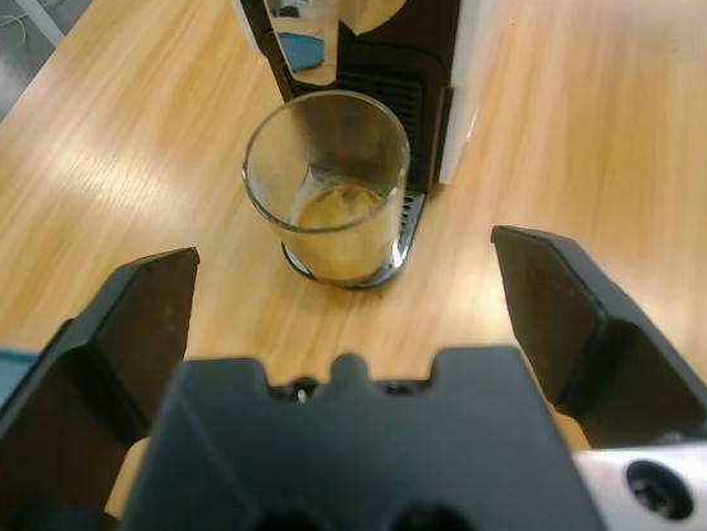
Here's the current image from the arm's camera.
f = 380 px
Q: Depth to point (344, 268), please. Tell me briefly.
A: Depth: 19.9 centimeters.
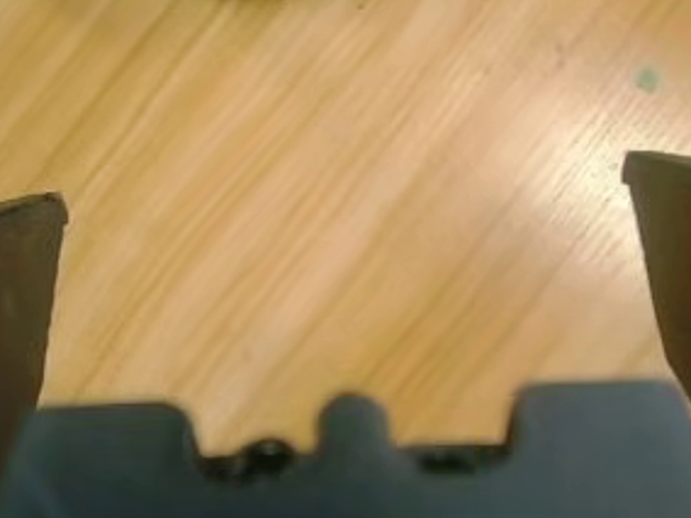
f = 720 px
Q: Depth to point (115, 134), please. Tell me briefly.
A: Depth: 26.0 centimeters.
